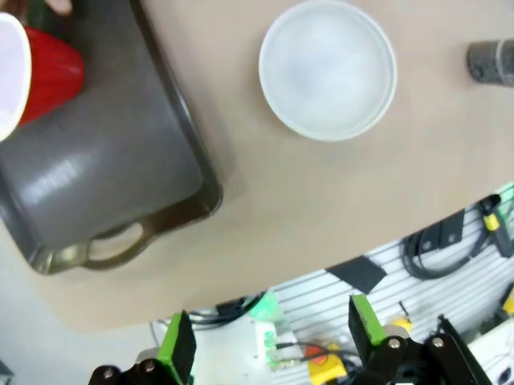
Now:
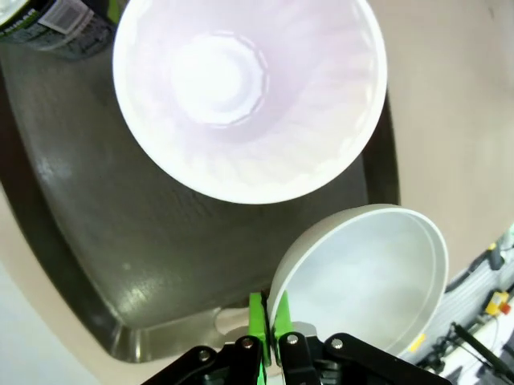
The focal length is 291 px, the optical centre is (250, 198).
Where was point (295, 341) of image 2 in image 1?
on the gripper
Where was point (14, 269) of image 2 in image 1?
out of view
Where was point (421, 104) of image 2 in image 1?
[250, 36]
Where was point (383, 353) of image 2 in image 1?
on the gripper
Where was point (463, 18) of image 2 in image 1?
out of view
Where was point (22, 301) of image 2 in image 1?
out of view
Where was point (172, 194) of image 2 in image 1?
[35, 149]
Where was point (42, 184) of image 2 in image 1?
out of view
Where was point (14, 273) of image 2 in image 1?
out of view
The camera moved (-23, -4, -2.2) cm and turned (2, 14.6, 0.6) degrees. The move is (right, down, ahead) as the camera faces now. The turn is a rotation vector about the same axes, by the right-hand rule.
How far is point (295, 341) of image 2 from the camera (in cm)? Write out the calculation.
In image 1: it moves with the camera, so can't triangulate
Estimated depth ≈ 9.4 cm
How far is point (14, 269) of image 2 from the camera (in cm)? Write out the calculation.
In image 1: out of view, so can't triangulate
Estimated depth ≈ 18.1 cm
